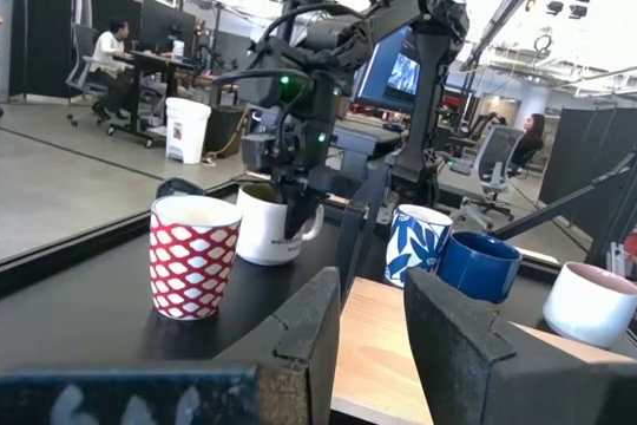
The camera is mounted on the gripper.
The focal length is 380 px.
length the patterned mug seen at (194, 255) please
About 13.1 cm
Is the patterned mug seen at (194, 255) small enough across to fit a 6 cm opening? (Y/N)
N
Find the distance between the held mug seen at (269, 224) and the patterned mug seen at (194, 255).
About 16.5 cm
